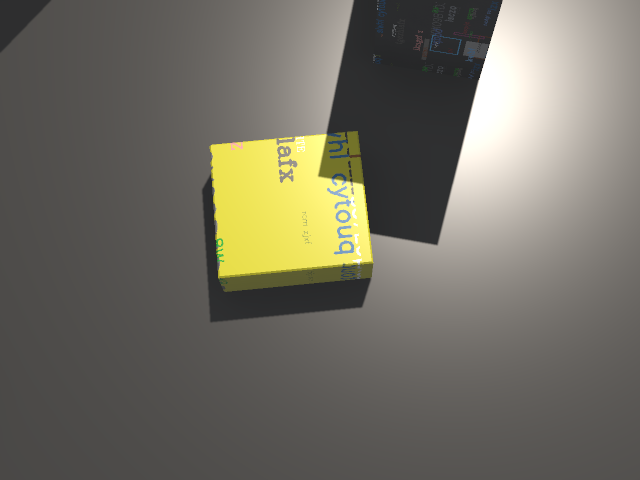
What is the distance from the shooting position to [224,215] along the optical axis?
0.484 m

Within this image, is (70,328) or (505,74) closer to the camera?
(70,328)

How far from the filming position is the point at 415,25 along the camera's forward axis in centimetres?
49.3

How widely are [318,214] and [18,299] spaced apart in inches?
6.35

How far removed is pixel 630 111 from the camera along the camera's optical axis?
20.76 inches

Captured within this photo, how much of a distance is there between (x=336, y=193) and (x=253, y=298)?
6.9cm

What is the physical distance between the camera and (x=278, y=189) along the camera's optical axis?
0.487m

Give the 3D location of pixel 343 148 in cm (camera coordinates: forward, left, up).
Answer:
(49.4, -1.2, 4.6)

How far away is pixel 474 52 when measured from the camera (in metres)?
0.507

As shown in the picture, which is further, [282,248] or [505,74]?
[505,74]

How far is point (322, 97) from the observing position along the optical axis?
533mm

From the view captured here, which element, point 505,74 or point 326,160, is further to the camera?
point 505,74

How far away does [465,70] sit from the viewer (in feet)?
1.728

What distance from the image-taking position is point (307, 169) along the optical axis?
491 millimetres

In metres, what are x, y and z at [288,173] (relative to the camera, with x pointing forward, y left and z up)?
(0.490, 0.016, 0.034)

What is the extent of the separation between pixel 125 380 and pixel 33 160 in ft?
0.434

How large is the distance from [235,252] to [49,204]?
0.112m

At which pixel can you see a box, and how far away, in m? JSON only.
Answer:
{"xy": [290, 211], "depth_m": 0.484}
